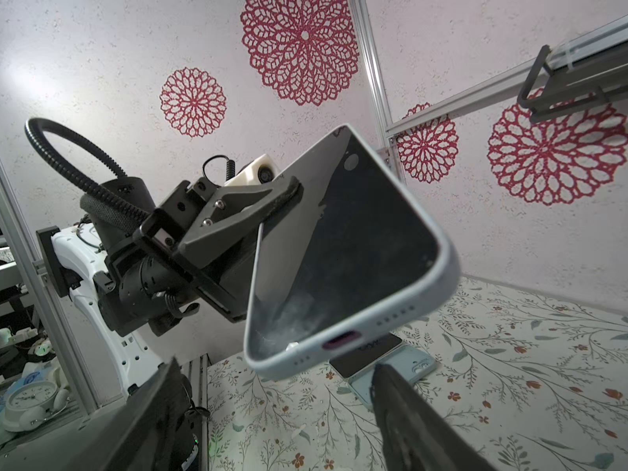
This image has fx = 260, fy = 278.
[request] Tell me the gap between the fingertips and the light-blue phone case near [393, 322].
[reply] 4.9 cm
